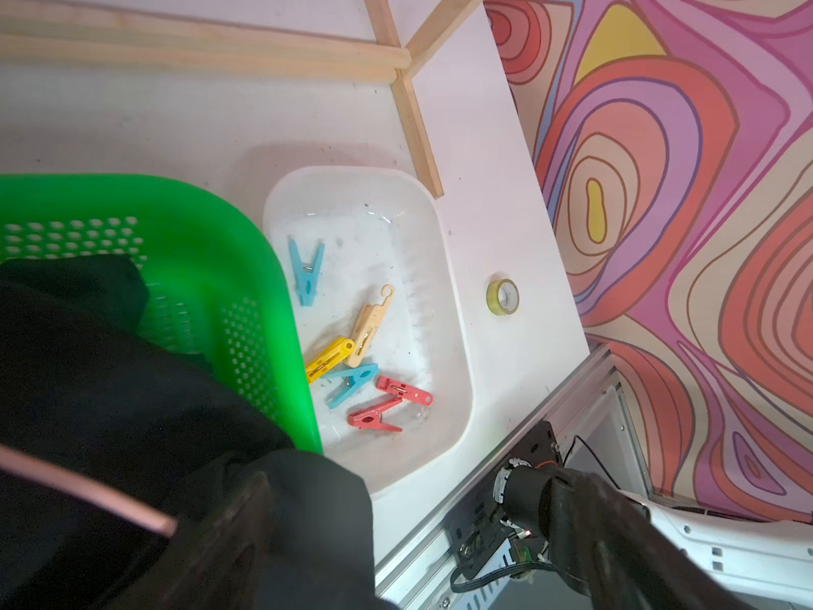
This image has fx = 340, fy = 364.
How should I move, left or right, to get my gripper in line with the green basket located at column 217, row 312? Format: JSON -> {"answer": "left"}
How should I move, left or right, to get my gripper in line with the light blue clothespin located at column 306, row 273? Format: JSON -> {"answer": "left"}
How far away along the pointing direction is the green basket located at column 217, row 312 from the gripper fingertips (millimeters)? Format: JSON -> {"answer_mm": 166}
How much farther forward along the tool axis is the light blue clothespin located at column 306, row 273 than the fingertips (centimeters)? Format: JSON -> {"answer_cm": 22.6}
